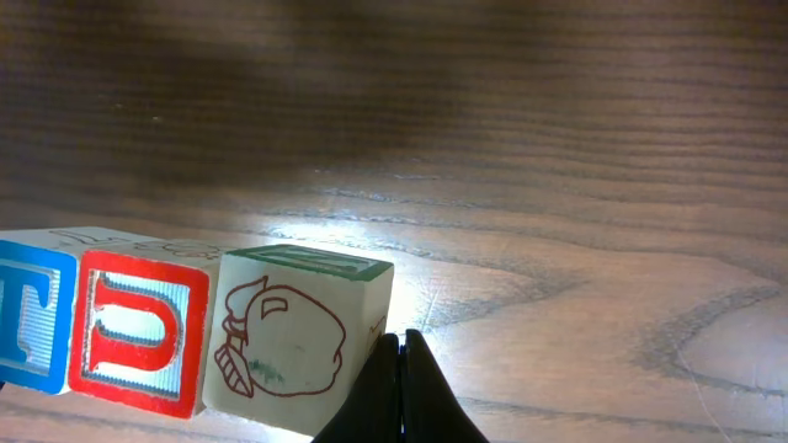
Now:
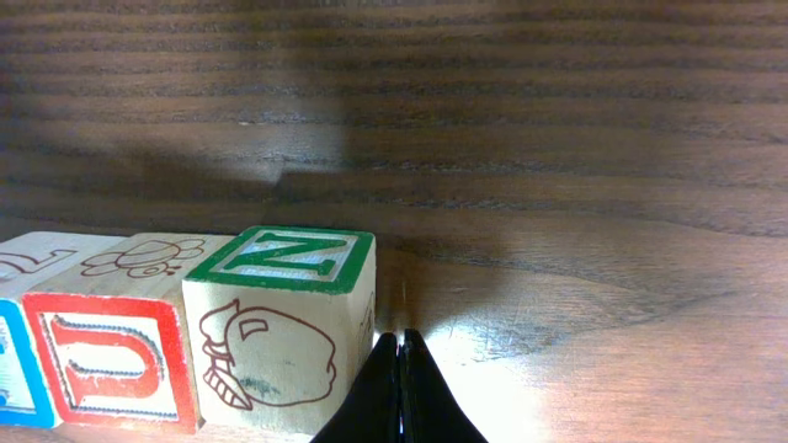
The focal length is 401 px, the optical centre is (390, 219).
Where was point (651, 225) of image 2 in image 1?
[545, 241]
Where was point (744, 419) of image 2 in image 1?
[598, 360]
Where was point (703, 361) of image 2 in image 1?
[575, 323]
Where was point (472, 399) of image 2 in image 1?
[440, 350]
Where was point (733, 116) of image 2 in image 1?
[584, 184]
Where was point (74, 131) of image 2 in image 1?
[201, 166]
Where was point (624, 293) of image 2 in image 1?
[531, 281]
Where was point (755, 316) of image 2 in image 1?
[601, 296]
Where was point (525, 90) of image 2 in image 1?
[478, 163]
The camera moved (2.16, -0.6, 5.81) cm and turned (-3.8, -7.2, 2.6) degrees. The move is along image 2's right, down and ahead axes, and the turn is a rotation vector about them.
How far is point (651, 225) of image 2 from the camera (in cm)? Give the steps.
In image 1: (545, 241)
Lens distortion: small
Corrected for the turn = (545, 241) rotated by (3.8, 7.2, -2.6) degrees = (606, 206)
Parallax in x = 606 - 651 = -45 px
Pixels from centre = 606 - 390 = 216 px
Depth = (focal length * move right - pixels from centre * move ahead) / parallax = (401 * 2.16 - 216 * 5.81) / (-45) = (866.16 - 1254.96) / (-45) = -388.8 / (-45) = 8.6 cm
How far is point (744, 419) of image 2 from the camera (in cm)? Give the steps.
In image 1: (598, 360)
Lens distortion: small
Corrected for the turn = (598, 360) rotated by (3.8, 7.2, -2.6) degrees = (668, 329)
Parallax in y = 329 - 419 = -90 px
Pixels from centre = 329 - 219 = 110 px
Depth = (focal length * move down - pixels from centre * move ahead) / parallax = (401 * (-0.6) - 110 * 5.81) / (-90) = (-240.6 - 639.1) / (-90) = -879.7 / (-90) = 9.8 cm
